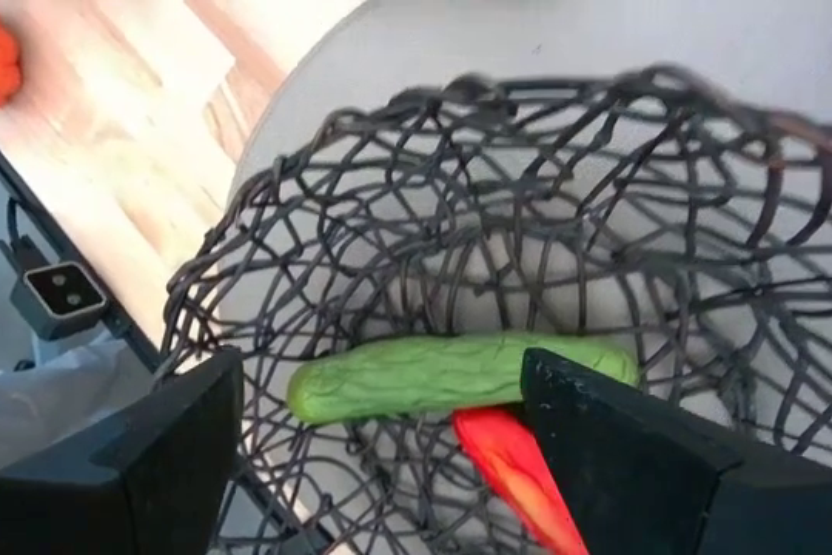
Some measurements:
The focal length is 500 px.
How far in front of the tool tip does the red pepper at pixel [518, 472] sit along the approach axis, ignoring sideways offset? Answer in cm. Return JSON. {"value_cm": 9.8}
In the end effector frame, what up/down move lines me up with the cucumber at pixel [453, 375]? Answer in cm. Return JSON. Count down as positive. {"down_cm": 6.5}
side-to-side offset of the red pepper at pixel [518, 472] from fingertips
Answer in cm. Return JSON. Count right as positive. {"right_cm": 7.5}
Is the gripper going to be short of the cucumber at pixel [453, 375] even after moving 5 cm in the direction it points? Return JSON. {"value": true}
Relative to the gripper, how far over to the left or right is the cucumber at pixel [453, 375]? Answer in cm. Return JSON. Count right as positive. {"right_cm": 4.1}
